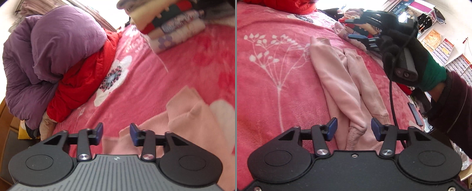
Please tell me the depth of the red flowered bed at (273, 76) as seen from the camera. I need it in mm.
139 mm
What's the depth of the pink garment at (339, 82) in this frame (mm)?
215 mm
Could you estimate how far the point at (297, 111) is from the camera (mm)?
138 mm
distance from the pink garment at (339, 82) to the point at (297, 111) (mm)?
105 mm
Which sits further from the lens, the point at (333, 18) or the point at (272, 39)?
The point at (333, 18)
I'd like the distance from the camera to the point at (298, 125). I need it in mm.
128 mm
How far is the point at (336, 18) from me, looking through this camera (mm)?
906 mm
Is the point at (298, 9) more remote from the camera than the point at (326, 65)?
Yep
